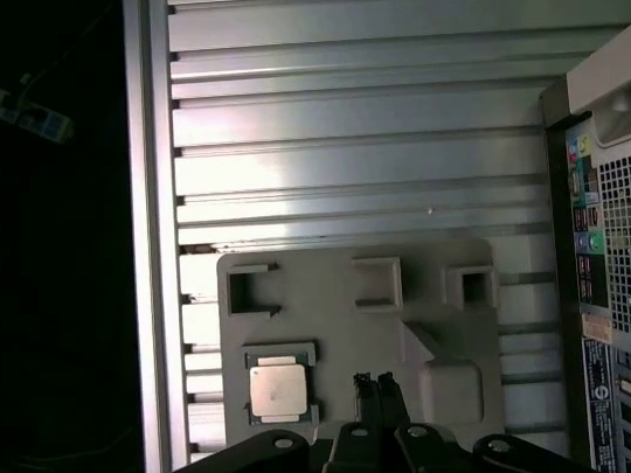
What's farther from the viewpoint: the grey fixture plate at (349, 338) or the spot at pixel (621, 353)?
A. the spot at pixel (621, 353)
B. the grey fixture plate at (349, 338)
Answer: B. the grey fixture plate at (349, 338)
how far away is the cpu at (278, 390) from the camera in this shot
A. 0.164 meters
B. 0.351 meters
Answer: B. 0.351 meters
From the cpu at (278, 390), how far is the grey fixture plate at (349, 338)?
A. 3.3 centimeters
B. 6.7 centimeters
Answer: B. 6.7 centimeters
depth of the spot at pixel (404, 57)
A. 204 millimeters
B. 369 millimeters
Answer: B. 369 millimeters
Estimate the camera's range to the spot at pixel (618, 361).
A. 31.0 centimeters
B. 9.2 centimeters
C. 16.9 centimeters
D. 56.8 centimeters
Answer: A. 31.0 centimeters
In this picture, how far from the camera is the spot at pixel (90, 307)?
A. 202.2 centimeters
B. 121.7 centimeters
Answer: B. 121.7 centimeters
